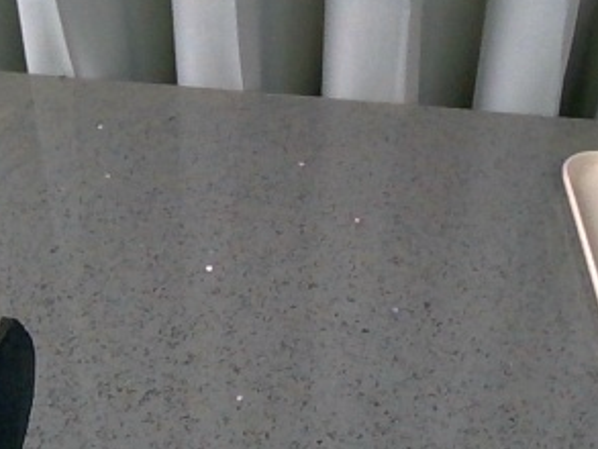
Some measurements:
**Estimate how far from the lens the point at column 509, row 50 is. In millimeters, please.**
656 mm.

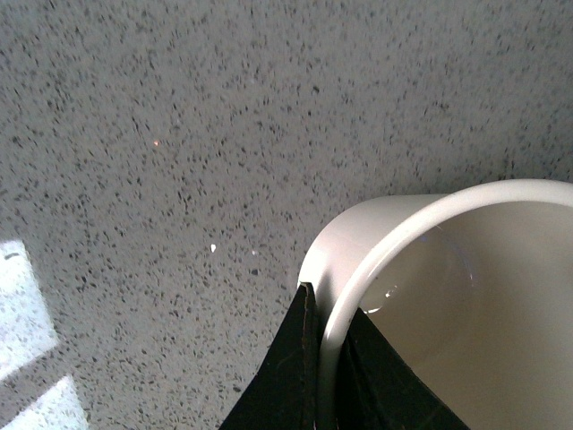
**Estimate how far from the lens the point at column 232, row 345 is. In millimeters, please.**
180 mm.

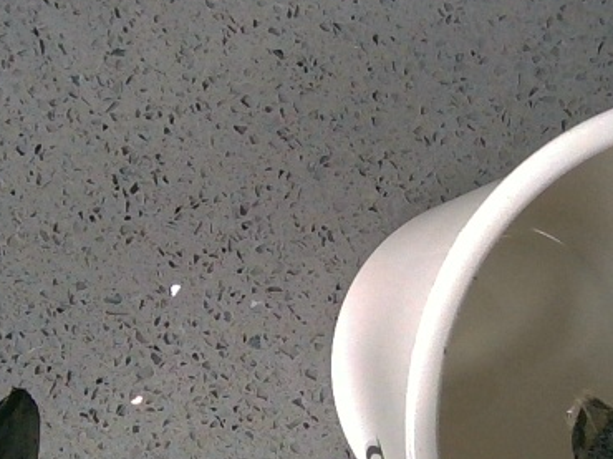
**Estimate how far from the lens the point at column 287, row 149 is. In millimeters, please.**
175 mm.

